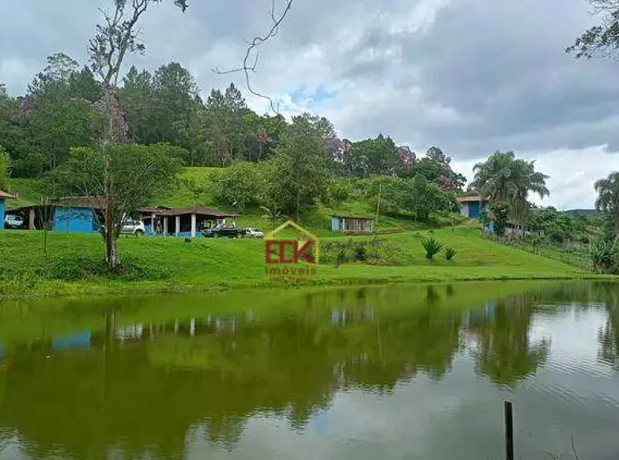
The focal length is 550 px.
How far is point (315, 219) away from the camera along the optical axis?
60015mm

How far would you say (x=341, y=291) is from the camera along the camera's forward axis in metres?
29.0

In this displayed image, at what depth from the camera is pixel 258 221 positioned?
56706 mm

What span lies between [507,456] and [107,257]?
77.4 feet

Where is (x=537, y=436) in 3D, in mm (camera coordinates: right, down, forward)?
(3515, 3192, 8450)

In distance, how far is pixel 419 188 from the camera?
6490 cm

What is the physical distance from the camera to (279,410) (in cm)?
942

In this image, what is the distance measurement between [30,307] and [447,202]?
56.0 meters

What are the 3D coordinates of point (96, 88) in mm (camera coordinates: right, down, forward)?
(-30110, -20012, 76806)

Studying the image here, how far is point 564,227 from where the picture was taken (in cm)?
6693

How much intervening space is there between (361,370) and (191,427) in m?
4.95

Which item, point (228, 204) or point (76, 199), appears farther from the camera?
point (228, 204)

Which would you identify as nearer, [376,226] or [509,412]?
[509,412]

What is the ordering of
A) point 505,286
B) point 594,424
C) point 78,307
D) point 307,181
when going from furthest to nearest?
point 307,181 → point 505,286 → point 78,307 → point 594,424

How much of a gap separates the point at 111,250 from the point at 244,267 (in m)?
8.22

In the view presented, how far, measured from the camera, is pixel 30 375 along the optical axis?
11175 mm

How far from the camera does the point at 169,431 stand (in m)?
8.26

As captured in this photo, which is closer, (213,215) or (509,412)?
(509,412)

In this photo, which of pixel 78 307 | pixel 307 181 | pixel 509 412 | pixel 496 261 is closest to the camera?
pixel 509 412

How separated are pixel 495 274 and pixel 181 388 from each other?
32.5m

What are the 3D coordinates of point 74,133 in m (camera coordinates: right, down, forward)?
(-23.77, -9.80, 55.07)

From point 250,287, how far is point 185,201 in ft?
114

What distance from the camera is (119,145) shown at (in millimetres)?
26354
